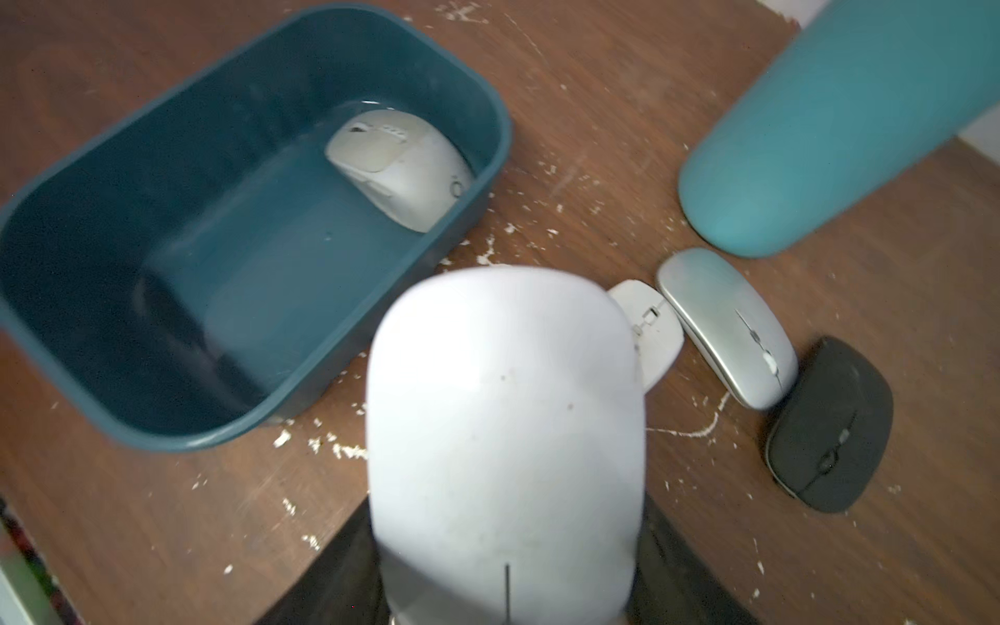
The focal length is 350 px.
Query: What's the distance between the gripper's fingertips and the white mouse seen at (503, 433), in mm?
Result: 40 mm.
